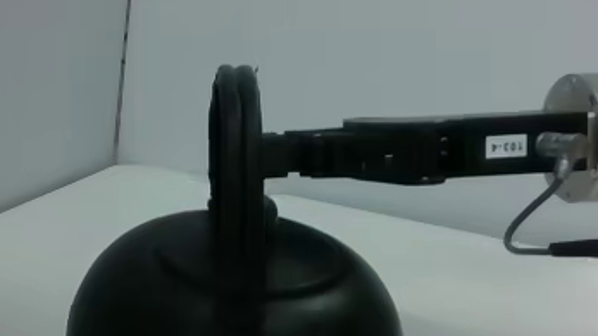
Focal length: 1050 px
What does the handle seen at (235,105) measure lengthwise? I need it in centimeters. 8.2
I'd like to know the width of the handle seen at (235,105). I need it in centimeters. 1.9
